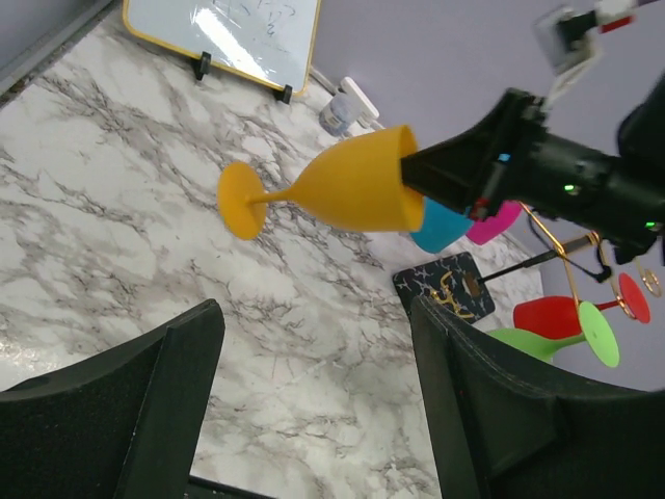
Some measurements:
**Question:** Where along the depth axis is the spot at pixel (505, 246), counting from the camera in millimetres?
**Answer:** 1050 millimetres.

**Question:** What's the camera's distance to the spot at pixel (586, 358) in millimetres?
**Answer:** 935 millimetres.

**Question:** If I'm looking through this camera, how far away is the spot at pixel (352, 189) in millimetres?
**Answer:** 305 millimetres.

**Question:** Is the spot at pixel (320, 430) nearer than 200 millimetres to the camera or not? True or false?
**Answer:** False.

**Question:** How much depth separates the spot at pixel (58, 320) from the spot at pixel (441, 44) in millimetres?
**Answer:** 364 millimetres.

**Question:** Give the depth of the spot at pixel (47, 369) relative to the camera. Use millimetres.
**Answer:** 369 millimetres.

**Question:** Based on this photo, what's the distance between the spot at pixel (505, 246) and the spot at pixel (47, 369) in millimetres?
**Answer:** 986 millimetres.

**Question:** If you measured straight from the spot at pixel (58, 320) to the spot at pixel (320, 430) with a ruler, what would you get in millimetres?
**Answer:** 321 millimetres.

